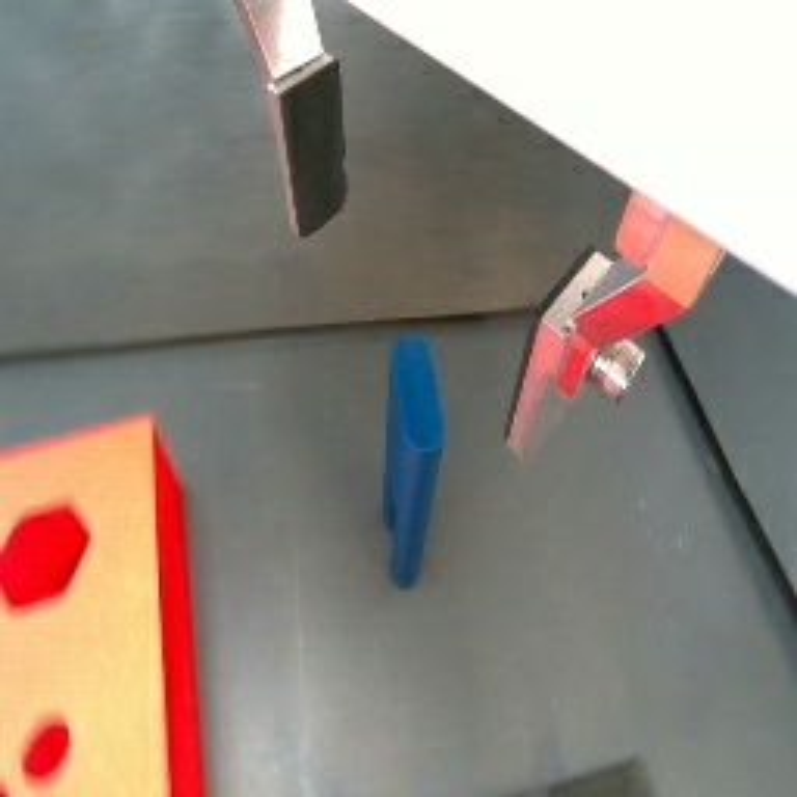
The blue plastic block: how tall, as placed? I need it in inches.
3.9 in
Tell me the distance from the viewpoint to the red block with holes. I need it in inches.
6.8 in
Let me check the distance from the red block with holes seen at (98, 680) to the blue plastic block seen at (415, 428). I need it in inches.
5.2 in
